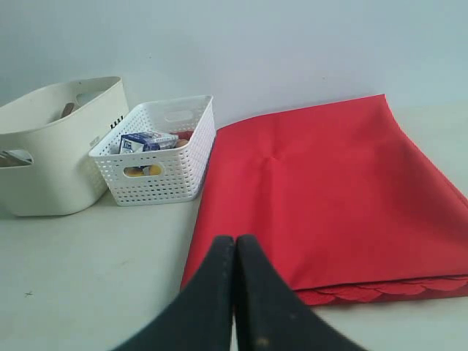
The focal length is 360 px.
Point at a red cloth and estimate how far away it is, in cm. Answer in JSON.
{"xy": [356, 219], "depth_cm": 40.2}
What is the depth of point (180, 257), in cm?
41.1
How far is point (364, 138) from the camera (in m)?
0.551
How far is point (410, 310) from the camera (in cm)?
30.9
